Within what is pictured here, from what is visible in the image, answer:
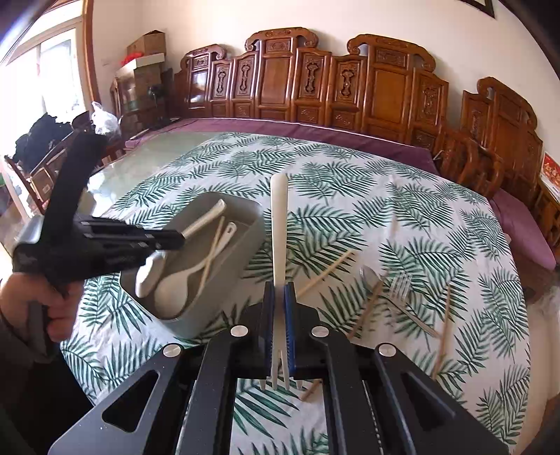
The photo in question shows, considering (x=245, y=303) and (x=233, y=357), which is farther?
(x=245, y=303)

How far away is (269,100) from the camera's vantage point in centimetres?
121.5

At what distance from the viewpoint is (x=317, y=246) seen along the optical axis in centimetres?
31.9

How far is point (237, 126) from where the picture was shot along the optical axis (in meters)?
1.16

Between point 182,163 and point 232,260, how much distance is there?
0.45 metres

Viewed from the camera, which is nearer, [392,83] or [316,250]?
[316,250]

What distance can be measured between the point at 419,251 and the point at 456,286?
91 millimetres

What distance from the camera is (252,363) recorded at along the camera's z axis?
0.07 meters

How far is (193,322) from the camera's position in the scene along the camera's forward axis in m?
0.20

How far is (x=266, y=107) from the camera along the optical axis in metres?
1.25

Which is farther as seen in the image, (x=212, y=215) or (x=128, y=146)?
(x=128, y=146)

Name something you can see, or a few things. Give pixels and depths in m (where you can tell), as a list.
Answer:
- metal spoon (369,275): 0.265 m
- white plastic fork (279,231)
- metal fork (401,285): 0.261 m
- leaf-print tablecloth (350,175): 0.475 m

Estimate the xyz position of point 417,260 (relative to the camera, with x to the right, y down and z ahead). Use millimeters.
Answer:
(219, 38, 289)

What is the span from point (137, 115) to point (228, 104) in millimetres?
816

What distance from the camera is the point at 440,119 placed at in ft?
2.63

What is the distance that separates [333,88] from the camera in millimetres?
1010

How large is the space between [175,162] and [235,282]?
48.4 cm

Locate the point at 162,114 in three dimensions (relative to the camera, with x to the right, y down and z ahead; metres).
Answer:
(-1.031, -1.073, 1.483)
